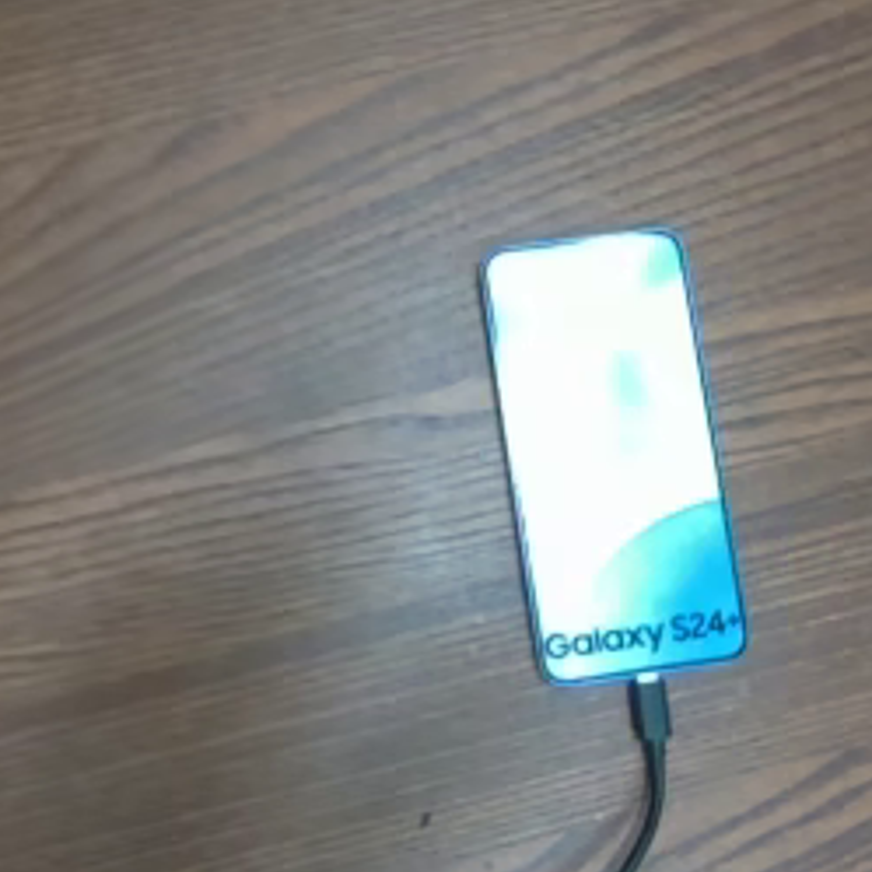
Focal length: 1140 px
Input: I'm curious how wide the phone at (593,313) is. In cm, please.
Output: 7.3 centimetres
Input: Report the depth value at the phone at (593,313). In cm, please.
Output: 41.4 centimetres
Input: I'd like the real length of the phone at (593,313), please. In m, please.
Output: 0.157 metres
